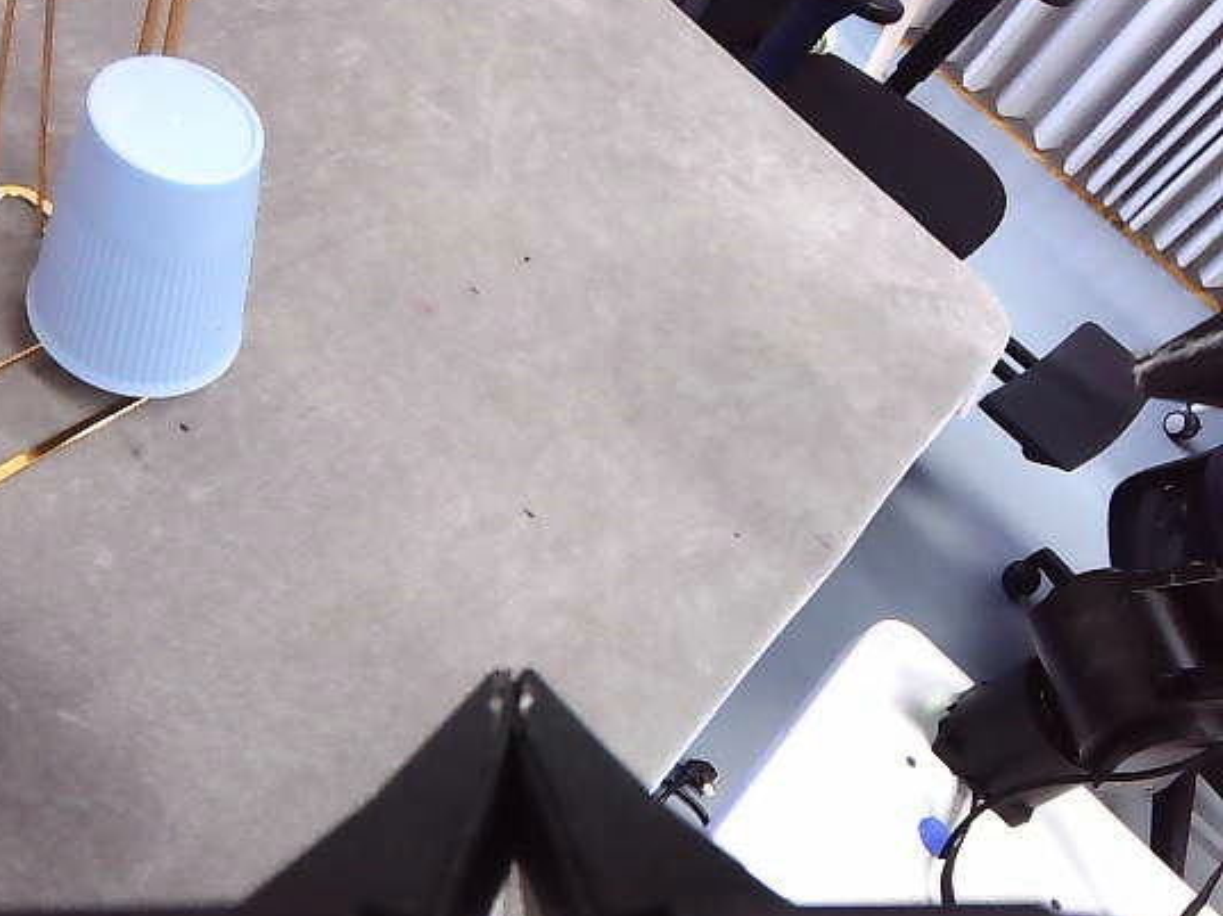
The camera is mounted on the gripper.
how big is the blue cup @ (142, 272) lengthwise
A) 0.197m
B) 0.130m
C) 0.299m
D) 0.455m
=> B
